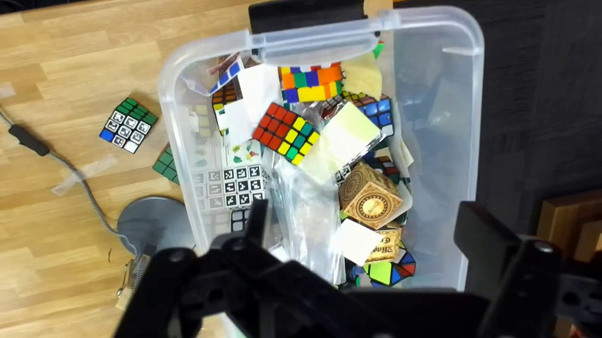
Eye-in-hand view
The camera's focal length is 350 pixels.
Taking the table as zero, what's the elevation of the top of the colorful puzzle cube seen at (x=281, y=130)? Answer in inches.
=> 6.8 inches
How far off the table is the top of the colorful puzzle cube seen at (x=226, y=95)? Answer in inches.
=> 6.2 inches
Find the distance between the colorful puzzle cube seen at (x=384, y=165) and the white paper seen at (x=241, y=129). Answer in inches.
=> 8.7 inches
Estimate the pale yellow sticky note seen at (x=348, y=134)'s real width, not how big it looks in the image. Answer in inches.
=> 2.4 inches
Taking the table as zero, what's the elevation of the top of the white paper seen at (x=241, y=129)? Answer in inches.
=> 5.9 inches
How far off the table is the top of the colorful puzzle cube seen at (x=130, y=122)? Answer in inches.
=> 2.3 inches
